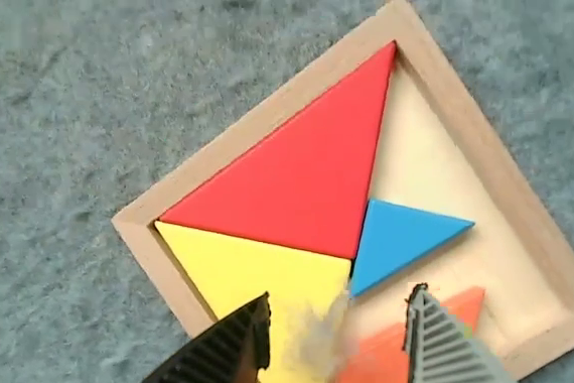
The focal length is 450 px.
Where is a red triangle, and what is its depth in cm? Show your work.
Pixel: (293, 192)
Edge pixels: (276, 129), (358, 238)
Size in pixels = √((358 - 276)² + (238 - 129)²) = 136 px
Physical size ≈ 4.4 cm
Distance from the camera = focal length · physical size / size in pixels = 450 · 4.4 / 136 = 14.6 cm
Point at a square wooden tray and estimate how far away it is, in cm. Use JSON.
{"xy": [547, 306], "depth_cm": 14.9}
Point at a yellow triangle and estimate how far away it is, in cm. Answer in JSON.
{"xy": [231, 269], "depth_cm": 15.3}
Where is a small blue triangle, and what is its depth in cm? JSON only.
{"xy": [401, 234], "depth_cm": 14.7}
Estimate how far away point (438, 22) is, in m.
0.148
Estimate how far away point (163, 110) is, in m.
0.161
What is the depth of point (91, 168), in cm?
16.6
